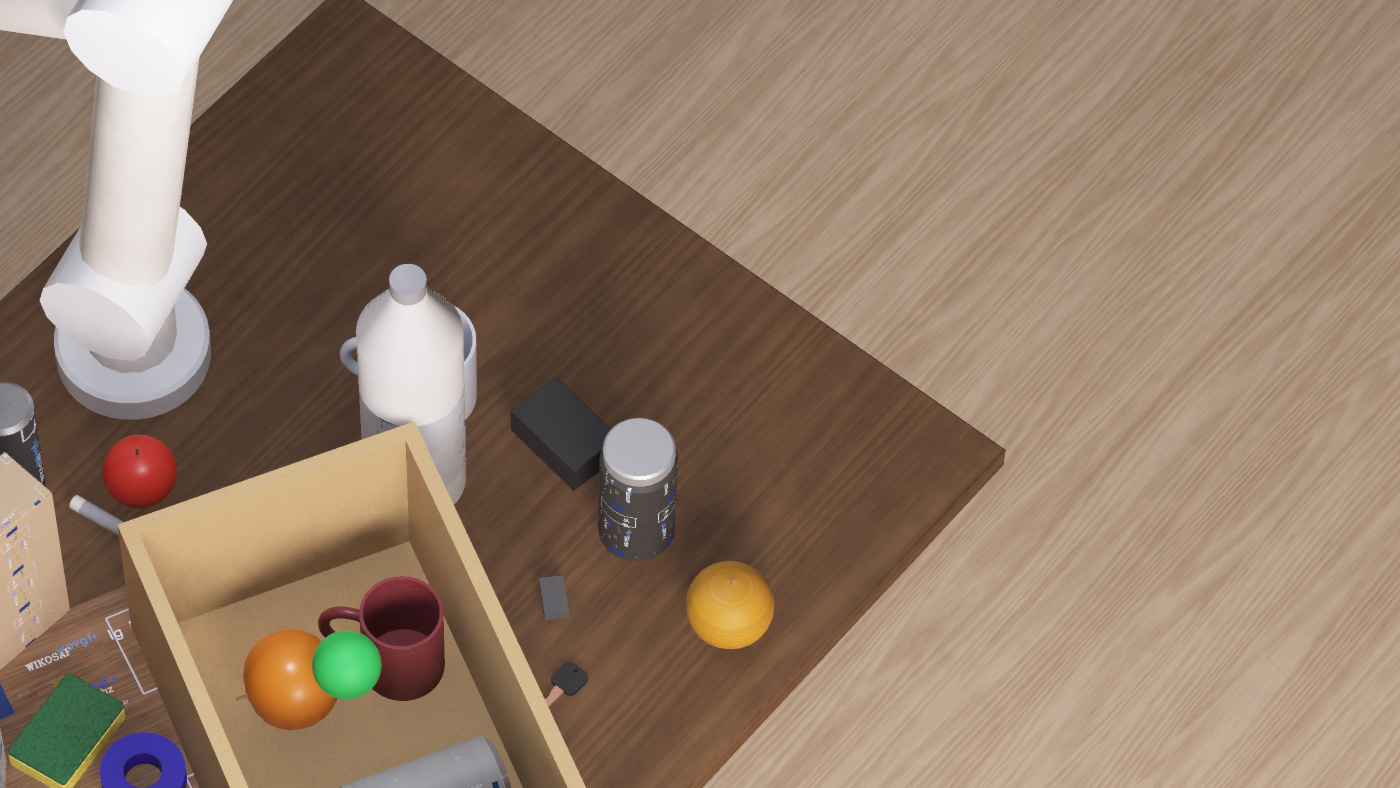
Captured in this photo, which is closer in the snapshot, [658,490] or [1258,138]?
[658,490]

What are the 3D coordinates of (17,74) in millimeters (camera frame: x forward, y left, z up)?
(5530, 734, 343)

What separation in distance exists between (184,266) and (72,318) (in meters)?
0.104

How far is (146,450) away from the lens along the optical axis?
436.0 centimetres

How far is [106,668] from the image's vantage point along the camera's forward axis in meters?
4.313

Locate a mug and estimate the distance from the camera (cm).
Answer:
(400,635), 433.0 cm

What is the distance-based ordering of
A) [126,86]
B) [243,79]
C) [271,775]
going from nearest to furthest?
1. [126,86]
2. [271,775]
3. [243,79]

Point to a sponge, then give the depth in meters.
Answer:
[66, 733], 4.252 meters

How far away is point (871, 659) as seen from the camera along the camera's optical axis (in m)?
5.182

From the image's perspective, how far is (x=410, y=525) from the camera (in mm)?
4352

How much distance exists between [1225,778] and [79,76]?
145.2 cm

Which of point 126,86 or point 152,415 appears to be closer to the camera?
point 126,86

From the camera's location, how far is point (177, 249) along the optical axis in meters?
4.342

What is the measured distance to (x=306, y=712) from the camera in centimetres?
423.3

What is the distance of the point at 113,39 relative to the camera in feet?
12.977

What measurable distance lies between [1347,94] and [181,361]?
1639 mm

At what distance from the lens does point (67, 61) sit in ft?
18.180

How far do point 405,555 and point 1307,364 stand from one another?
1352 millimetres

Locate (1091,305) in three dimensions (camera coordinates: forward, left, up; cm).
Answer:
(541.4, -41.2, 9.3)
